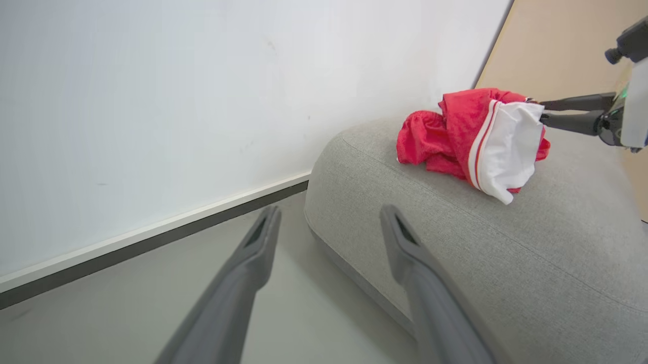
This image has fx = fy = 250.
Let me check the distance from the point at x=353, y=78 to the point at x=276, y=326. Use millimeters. Around 684 mm, point to point.
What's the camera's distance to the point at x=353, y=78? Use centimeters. Approximately 73.2 cm.
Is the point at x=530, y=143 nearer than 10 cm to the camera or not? Nope.
